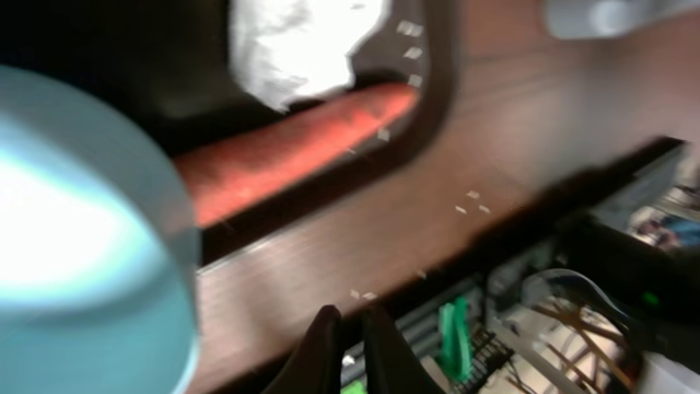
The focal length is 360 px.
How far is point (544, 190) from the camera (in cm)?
30.1
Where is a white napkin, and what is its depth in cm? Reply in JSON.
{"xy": [298, 37], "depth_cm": 14.2}
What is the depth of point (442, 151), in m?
0.224
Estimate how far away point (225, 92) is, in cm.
14.7
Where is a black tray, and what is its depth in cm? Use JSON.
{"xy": [135, 49], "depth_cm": 12.7}
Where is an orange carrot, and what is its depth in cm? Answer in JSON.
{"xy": [242, 169], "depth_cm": 14.2}
